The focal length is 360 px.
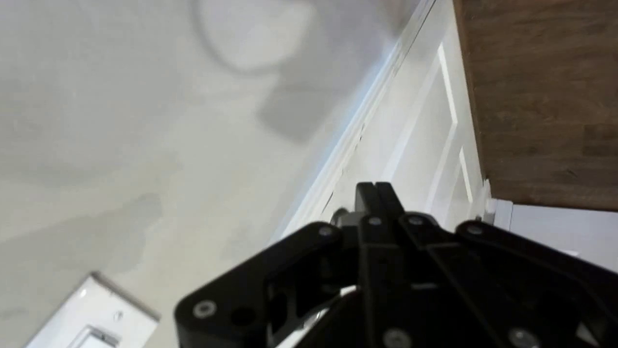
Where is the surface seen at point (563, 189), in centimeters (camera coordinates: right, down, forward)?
(109.6, 6.5, 153.2)

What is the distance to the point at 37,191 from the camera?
24.5 cm

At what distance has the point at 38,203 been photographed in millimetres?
246

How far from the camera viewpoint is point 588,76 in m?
1.161

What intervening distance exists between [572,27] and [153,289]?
1327 millimetres

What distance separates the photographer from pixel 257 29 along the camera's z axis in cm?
40.9

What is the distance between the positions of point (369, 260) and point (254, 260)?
0.110ft

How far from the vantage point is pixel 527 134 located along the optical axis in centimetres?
141.5

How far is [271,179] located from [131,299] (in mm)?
198

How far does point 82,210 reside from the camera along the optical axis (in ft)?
0.879

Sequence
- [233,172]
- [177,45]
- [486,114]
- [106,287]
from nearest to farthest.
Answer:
1. [106,287]
2. [177,45]
3. [233,172]
4. [486,114]

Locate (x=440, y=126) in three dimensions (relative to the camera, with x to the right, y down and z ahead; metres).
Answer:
(0.394, -0.143, 1.066)

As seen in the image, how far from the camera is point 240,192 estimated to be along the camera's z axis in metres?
0.398

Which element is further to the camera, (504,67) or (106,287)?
(504,67)

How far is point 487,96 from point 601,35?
37.8cm

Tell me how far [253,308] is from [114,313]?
25.1 cm

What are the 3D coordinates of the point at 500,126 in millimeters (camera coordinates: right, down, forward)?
(776, -194, 1445)

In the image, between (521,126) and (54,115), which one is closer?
(54,115)

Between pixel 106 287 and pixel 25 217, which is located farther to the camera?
pixel 106 287

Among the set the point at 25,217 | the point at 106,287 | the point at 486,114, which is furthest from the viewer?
the point at 486,114

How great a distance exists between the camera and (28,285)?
24.1cm

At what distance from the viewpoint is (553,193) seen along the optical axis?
1.574 meters

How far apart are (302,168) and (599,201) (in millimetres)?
1595
